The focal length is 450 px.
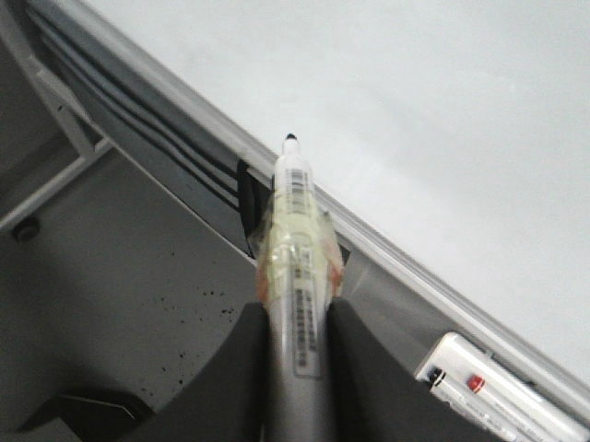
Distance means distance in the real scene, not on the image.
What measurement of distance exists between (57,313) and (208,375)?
1154 mm

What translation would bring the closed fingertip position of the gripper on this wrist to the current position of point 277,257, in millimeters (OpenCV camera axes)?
(-6, -20, 0)

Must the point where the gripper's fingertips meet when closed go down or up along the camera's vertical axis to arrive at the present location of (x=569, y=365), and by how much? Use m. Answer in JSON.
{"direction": "down", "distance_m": 0.057}

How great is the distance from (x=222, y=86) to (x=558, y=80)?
211mm

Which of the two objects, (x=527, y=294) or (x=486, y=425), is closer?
(x=527, y=294)

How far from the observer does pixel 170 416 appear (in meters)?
0.067

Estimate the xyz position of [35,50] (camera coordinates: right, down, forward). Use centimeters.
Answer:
(-45.9, -28.1, 79.4)

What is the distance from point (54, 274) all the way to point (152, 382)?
36.5 cm

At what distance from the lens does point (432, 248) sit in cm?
28.2

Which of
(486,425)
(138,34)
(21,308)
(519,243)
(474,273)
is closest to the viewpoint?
(519,243)

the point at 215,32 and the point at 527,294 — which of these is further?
the point at 215,32

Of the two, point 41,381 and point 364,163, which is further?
point 41,381

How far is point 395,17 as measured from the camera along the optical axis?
0.242m

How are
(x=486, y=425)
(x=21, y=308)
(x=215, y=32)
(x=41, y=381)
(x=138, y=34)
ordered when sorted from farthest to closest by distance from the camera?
(x=21, y=308) > (x=41, y=381) > (x=486, y=425) > (x=138, y=34) > (x=215, y=32)

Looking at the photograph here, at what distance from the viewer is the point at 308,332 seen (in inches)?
3.84

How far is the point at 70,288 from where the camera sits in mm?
1098

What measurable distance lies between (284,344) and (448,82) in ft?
0.625

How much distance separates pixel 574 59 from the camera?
0.668ft

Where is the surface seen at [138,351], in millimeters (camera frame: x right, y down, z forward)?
(-368, 322, 1044)

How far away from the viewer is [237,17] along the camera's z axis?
298 mm

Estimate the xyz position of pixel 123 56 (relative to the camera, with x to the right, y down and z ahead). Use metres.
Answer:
(-0.142, -0.125, 0.367)

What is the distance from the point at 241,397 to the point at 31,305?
3.928ft

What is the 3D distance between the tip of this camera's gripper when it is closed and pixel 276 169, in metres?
0.059

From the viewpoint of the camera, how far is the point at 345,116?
0.281 meters

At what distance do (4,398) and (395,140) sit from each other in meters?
1.100

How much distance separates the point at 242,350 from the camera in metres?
0.088

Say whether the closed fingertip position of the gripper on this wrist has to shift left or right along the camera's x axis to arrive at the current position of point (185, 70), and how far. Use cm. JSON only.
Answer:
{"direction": "left", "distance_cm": 8.5}
